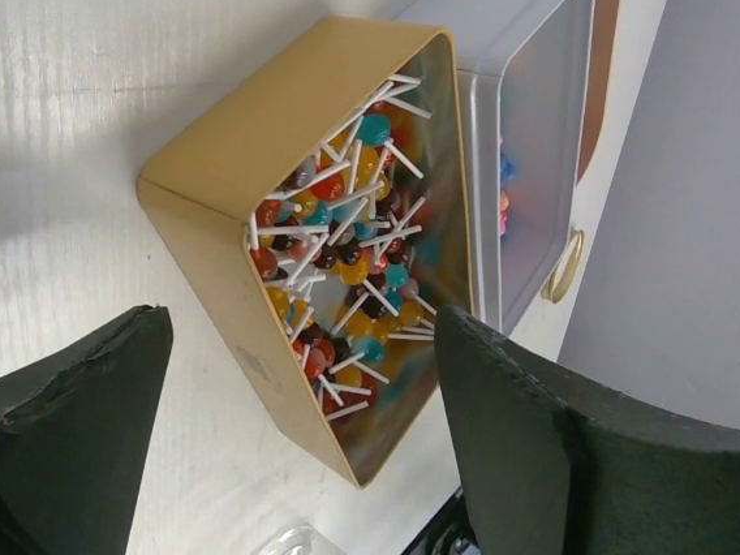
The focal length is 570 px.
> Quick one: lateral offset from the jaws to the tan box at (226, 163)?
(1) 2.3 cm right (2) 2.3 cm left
(2)
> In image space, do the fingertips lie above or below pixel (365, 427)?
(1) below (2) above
(2)
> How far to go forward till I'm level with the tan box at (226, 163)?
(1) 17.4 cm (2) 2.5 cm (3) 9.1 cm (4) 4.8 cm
(4)
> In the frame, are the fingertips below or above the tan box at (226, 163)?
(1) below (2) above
(1)
